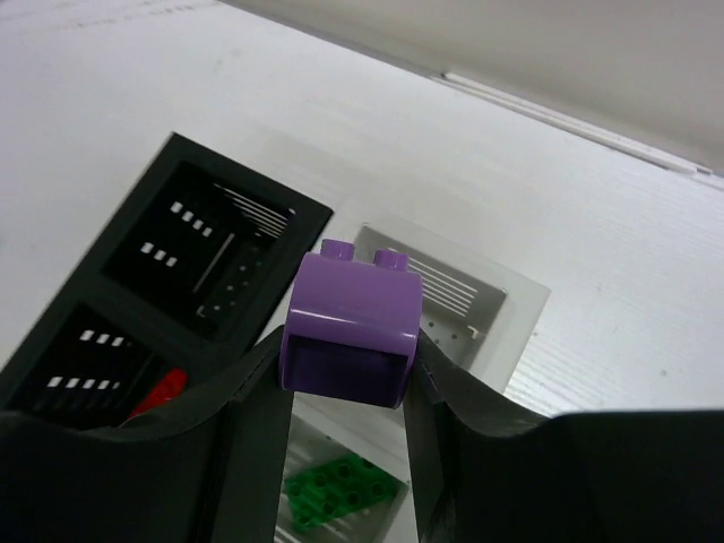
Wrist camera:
Operator: Is 10 cm more than the distance from the fingertips to the green lego?
Robot: no
